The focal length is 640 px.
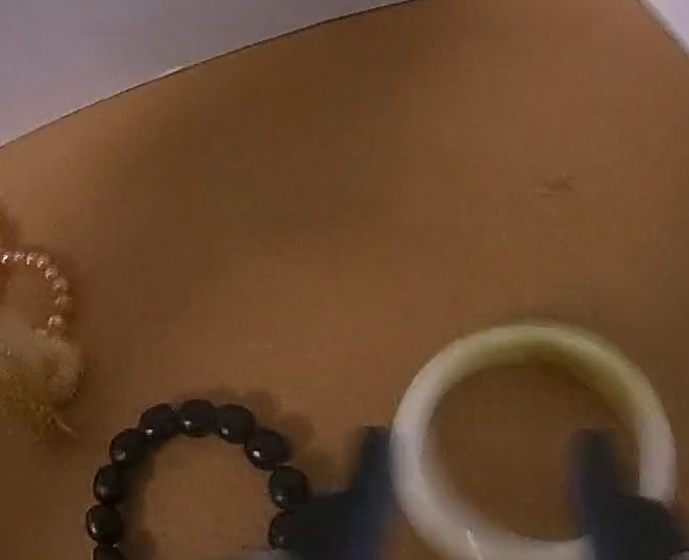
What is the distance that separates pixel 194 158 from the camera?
0.238 meters

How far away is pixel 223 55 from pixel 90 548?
20.2cm

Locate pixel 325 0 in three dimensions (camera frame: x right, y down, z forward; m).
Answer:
(-0.012, -0.121, 0.257)

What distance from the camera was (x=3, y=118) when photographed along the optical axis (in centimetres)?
24.6

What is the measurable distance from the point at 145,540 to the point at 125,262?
96 mm

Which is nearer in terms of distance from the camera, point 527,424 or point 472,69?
point 527,424

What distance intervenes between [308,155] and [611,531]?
0.589 feet

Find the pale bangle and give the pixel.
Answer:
(533, 450)

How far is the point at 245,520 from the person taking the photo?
6.99 inches

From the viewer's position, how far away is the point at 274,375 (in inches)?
7.75

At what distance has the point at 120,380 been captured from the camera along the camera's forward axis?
7.90 inches

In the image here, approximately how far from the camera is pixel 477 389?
0.188m

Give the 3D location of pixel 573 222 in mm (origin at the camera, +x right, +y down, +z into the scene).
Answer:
(80, -20, 210)

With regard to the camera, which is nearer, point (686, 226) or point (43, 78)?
point (686, 226)

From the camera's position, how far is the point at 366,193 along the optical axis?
8.77 inches

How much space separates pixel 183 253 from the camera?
0.718 ft

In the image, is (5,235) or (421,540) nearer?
(421,540)

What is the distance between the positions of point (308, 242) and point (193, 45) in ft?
0.363
